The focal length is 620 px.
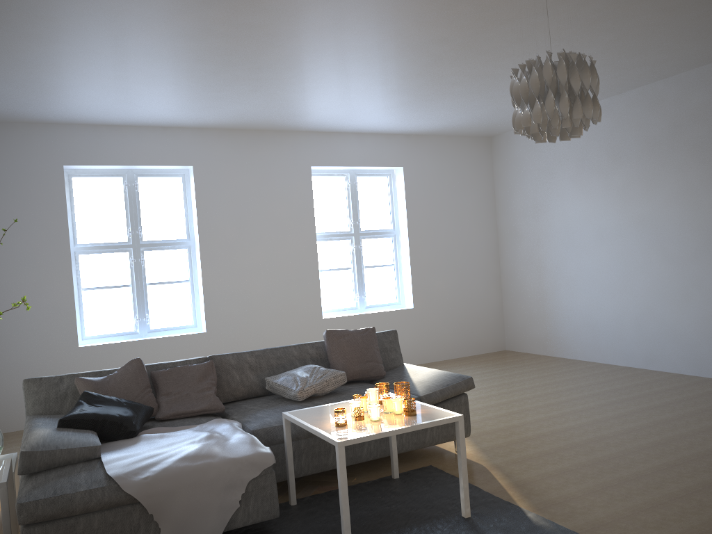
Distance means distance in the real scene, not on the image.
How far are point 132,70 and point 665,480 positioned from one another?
4.31 m

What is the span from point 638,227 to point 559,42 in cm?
242

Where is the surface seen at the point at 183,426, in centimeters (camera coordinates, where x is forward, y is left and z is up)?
(341, 96, -83)

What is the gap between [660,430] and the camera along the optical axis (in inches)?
164

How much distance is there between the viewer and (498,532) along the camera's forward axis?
2.80m

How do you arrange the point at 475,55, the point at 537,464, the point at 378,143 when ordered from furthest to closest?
the point at 378,143
the point at 475,55
the point at 537,464

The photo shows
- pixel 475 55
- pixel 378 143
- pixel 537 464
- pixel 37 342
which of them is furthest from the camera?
pixel 378 143

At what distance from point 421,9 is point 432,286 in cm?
426

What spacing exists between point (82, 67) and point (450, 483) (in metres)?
3.69

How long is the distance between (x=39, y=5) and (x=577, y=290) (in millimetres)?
5764

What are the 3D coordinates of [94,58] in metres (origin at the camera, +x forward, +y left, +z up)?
(4.15, 1.76, 1.47)

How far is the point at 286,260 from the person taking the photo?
675 centimetres

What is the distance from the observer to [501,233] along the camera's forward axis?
8.00 meters

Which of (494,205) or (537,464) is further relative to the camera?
(494,205)

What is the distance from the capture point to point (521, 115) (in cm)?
252

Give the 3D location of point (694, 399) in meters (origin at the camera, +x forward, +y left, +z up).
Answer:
(4.89, -2.69, -0.97)

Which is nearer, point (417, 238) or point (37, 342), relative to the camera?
point (37, 342)

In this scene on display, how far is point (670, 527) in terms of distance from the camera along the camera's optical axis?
2.74 metres

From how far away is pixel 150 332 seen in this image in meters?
6.31

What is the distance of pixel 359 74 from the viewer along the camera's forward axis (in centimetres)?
495

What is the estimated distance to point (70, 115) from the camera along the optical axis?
5.51m

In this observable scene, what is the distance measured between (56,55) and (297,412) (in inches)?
112

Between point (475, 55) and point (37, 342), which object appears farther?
point (37, 342)
